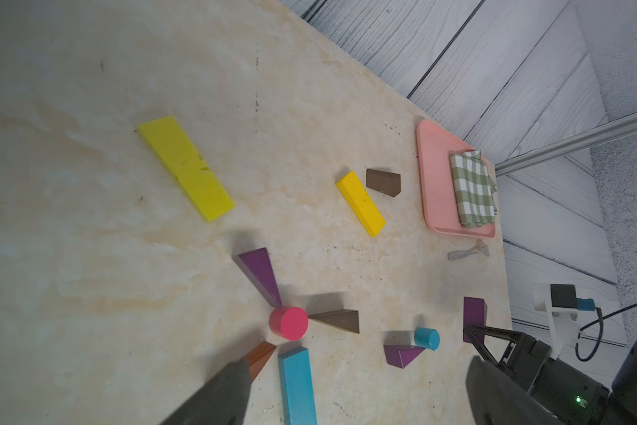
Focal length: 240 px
In a photo editor, should I drag the long yellow bar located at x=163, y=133 right or left to bring it horizontally closer to the pink cylinder located at x=289, y=321?
1) right
2) left
Answer: 1
If someone who confuses left with right were asked to point at the object on the right here, which would they point at, the pink cylinder located at x=289, y=321 or the long yellow bar?
1) the long yellow bar
2) the pink cylinder
Answer: 1
In standard image coordinates, where y grows downward, which of the long yellow bar or the pink cylinder located at x=289, y=321 has the larger y value?
1) the pink cylinder
2) the long yellow bar
Answer: 1
Reading the picture downward from its upper edge, which comes last, the long yellow bar or the pink cylinder located at x=289, y=321?
1) the long yellow bar
2) the pink cylinder
Answer: 2
